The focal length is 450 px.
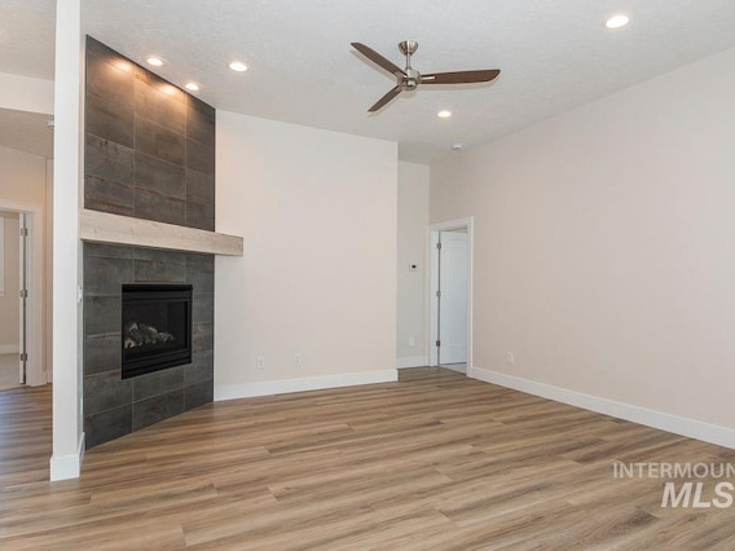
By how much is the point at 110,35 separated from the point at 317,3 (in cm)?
166

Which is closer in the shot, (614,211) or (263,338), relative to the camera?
(614,211)

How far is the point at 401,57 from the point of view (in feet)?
11.9

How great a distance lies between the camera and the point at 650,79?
3900mm

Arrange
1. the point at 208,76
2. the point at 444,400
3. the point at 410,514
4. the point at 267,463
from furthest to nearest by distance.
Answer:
the point at 444,400
the point at 208,76
the point at 267,463
the point at 410,514

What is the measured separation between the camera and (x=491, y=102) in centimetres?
448

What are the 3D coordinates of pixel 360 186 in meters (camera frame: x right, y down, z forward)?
(-0.09, -1.12, 5.65)

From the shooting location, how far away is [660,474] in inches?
115

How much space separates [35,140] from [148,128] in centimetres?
213

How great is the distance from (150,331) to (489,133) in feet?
14.2

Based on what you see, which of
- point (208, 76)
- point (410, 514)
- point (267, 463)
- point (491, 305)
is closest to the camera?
point (410, 514)

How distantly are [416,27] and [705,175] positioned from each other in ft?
8.41

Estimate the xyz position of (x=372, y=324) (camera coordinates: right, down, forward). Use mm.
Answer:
(60, 616, 5688)

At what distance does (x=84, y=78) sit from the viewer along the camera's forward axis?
3.39 m

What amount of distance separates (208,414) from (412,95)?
362 cm

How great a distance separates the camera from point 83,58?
11.1ft

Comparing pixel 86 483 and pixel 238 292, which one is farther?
pixel 238 292

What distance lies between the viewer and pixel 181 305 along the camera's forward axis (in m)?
4.45

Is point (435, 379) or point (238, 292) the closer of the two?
point (238, 292)

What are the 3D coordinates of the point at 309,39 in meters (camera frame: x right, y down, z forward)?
(-0.43, -1.77, 3.37)

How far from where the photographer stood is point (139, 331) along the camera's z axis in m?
3.96

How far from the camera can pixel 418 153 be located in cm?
628

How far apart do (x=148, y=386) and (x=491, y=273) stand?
404 centimetres
